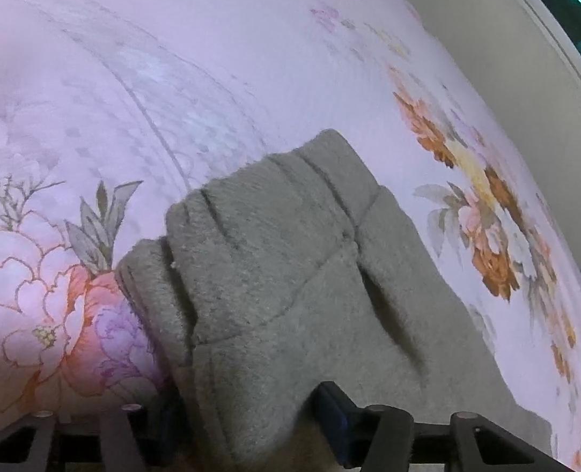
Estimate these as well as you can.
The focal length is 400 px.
In this image, the depth of pixel (549, 229) is roughly 81.5 centimetres.
Of pixel (222, 466) and pixel (449, 90), the more remote from the camera is pixel (449, 90).
As for pixel (273, 437) and pixel (145, 96), the farther away is pixel (145, 96).
The distance between the camera and pixel (432, 6) comes out to 149.6 centimetres.
From the viewpoint of this photo, pixel (119, 340) is 12.0 centimetres away.
